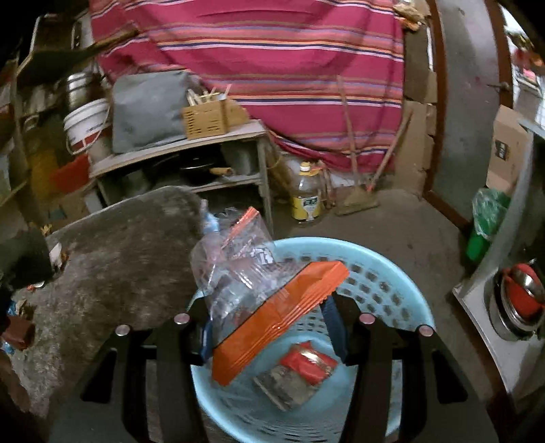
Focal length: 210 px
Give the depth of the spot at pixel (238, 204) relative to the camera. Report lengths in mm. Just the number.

1079

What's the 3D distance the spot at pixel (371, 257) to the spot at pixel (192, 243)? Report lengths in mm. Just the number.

274

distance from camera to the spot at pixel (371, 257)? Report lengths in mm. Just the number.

240

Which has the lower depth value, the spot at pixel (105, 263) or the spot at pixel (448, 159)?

spot at pixel (105, 263)

